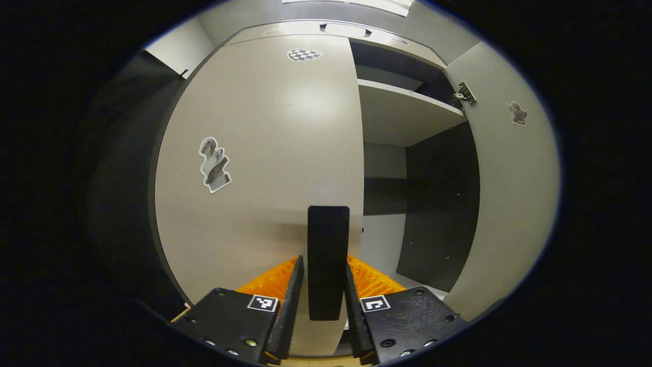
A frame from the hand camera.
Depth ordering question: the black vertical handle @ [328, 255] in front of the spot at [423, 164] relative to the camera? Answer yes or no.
Yes
